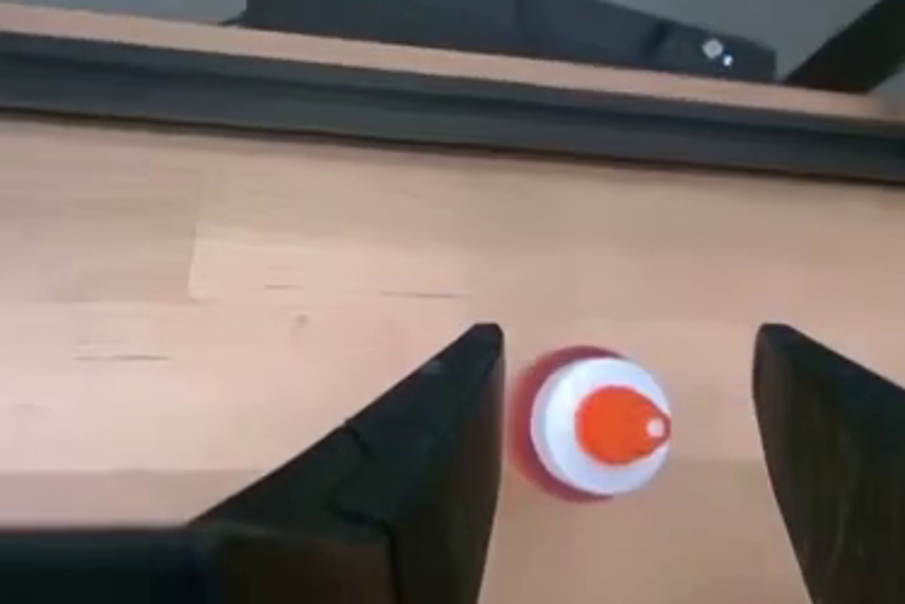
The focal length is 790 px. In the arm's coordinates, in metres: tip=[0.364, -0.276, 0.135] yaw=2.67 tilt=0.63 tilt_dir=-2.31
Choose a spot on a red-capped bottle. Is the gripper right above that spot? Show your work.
Red-capped bottle: at (604, 426)
Going straight down, the gripper lands at: (578, 385)
Offset right in the image ≈ 0.005 m
Offset up in the image ≈ -0.008 m
Image right, in the arm's axes = (cos(yaw), sin(yaw)) = (cos(2.67), sin(2.67)) = (-0.891, 0.454)
Image up, in the arm's axes = (-sin(yaw), cos(yaw)) = (-0.454, -0.891)
Move = offset right * image right + offset up * image up = 0.005 * (-0.891, 0.454) + (-0.008) * (-0.454, -0.891) = (-0.001, 0.009) m
Target = tip + move = (0.364, -0.276) + (-0.001, 0.009) = (0.363, -0.267) m
Length of the move = sqrt((-0.001)^2 + 0.009^2) = 0.009 m
Lined up (within 0.02 m)? 0.009 < 0.02, so yes
